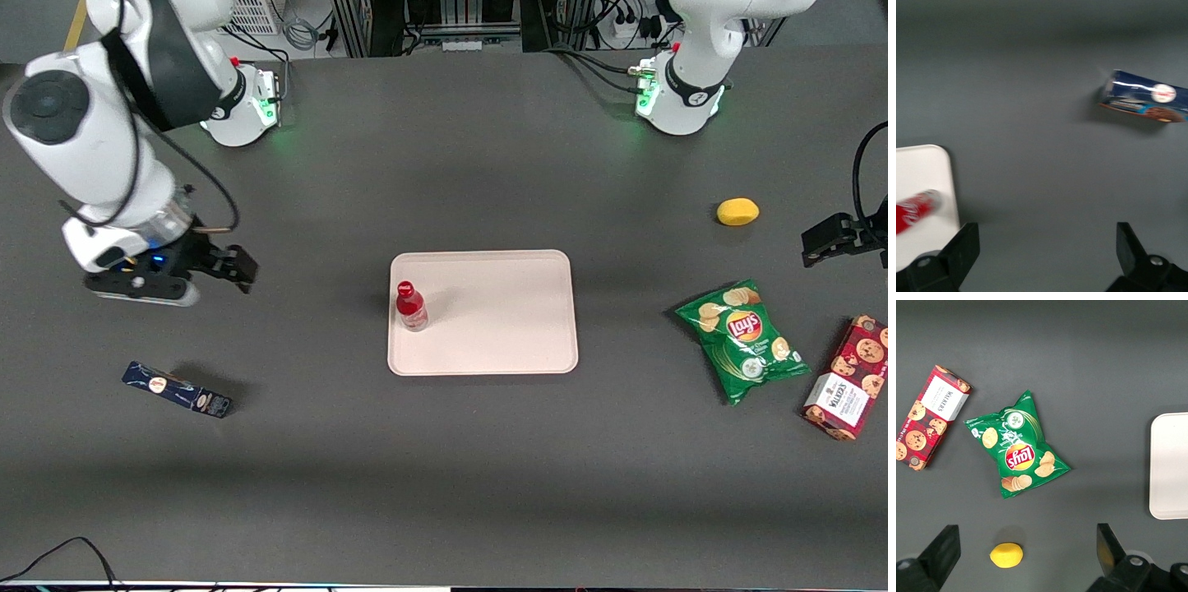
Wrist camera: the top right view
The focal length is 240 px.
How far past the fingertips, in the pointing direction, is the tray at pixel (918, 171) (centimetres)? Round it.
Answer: Around 33 cm forward.
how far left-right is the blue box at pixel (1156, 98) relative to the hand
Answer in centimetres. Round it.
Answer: Around 16 cm to the right.
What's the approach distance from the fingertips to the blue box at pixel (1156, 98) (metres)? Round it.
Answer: About 0.22 m.
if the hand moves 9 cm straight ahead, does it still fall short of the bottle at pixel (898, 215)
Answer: yes
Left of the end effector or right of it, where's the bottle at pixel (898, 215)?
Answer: Left, I think.
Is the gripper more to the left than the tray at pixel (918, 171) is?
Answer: no
